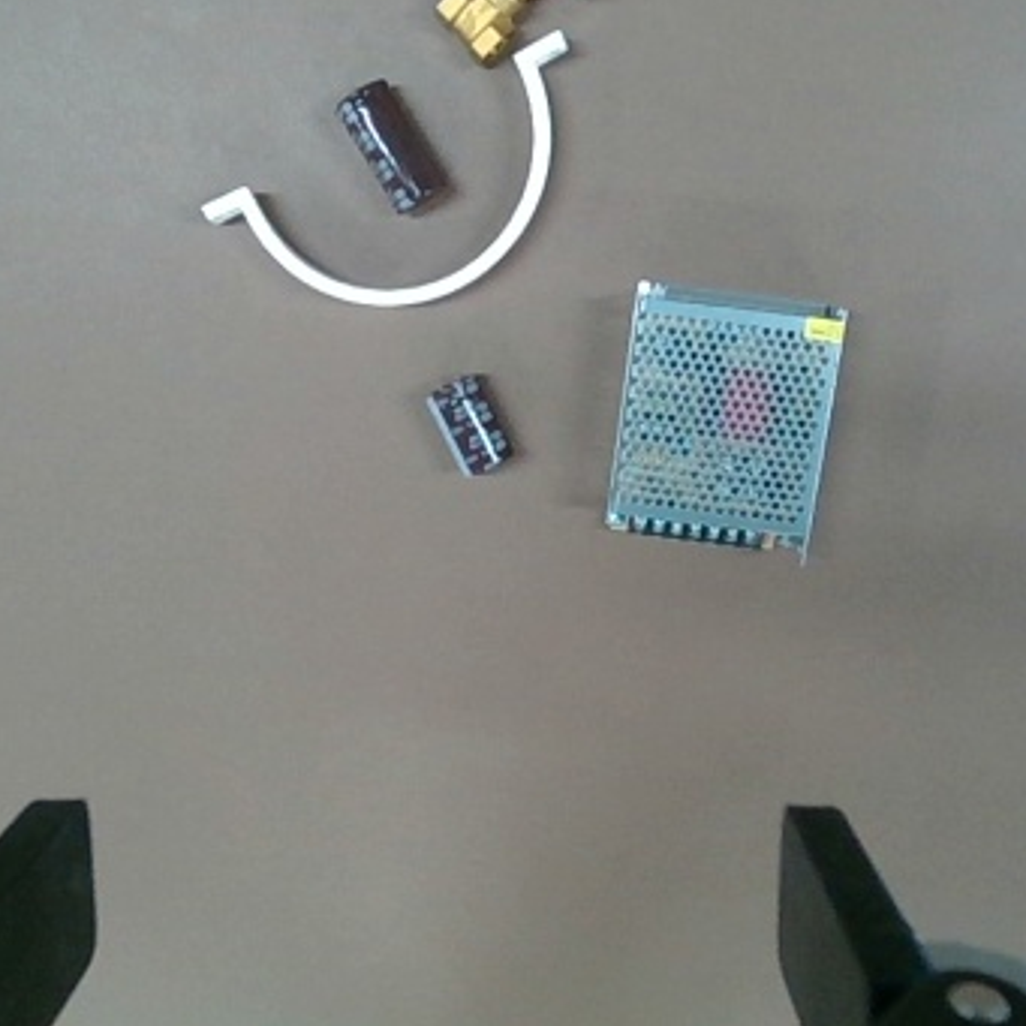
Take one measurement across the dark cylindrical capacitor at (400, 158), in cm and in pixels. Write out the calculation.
Physical span ≈ 6.0 cm
Edge pixels: (359, 91), (425, 199)
Apparent span = √((425 − 359)² + (199 − 91)²) = 127 px
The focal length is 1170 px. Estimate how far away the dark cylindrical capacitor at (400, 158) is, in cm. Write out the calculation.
Distance from the camera = focal length × physical span / apparent span = 1170 × 6.0 / 127 = 55.3 cm
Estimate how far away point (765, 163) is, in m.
0.586
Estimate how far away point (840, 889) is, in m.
0.126
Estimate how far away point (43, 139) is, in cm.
60.1
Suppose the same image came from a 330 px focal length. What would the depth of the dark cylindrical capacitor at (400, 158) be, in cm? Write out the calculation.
Distance from the camera = focal length × physical span / apparent span = 330 × 6.0 / 127 = 15.6 cm
